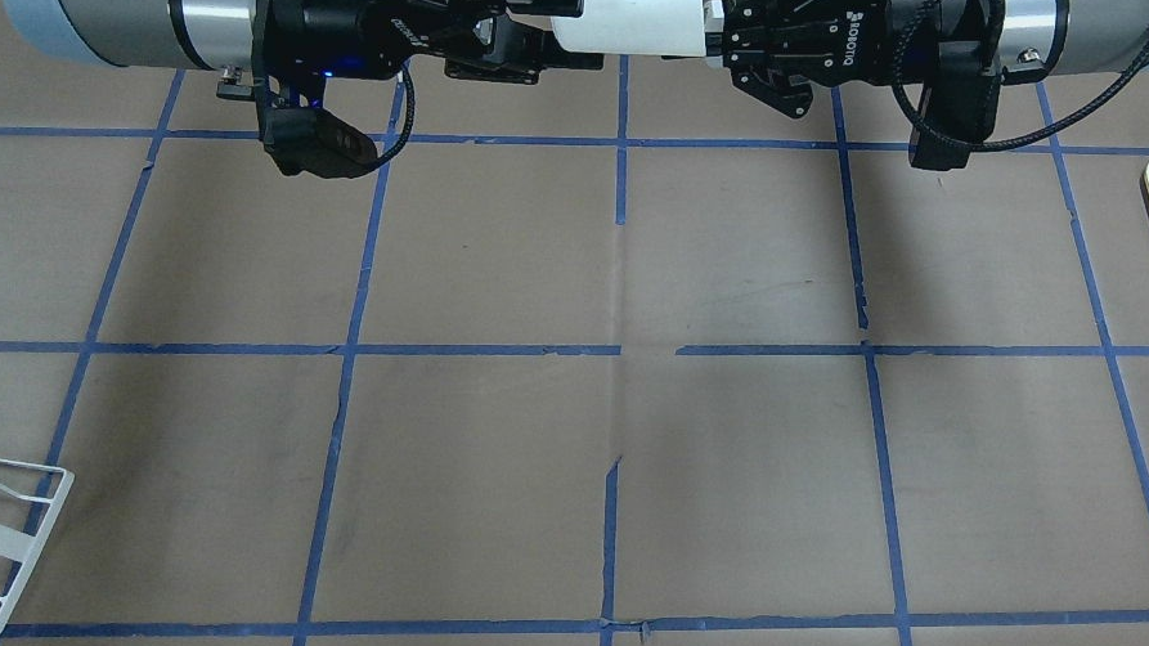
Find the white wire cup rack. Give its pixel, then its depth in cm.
(40, 516), 74.6 cm
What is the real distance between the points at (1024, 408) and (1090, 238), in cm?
21.2
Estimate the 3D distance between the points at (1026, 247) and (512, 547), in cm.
58.4
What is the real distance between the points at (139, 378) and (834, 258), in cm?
66.6
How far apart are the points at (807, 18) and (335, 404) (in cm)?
56.1
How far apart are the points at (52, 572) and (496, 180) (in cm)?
50.2
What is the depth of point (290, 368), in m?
0.828
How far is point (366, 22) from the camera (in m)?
0.489
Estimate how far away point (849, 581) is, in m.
0.758
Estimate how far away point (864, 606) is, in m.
0.747
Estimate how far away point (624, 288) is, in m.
0.884
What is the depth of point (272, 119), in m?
0.467
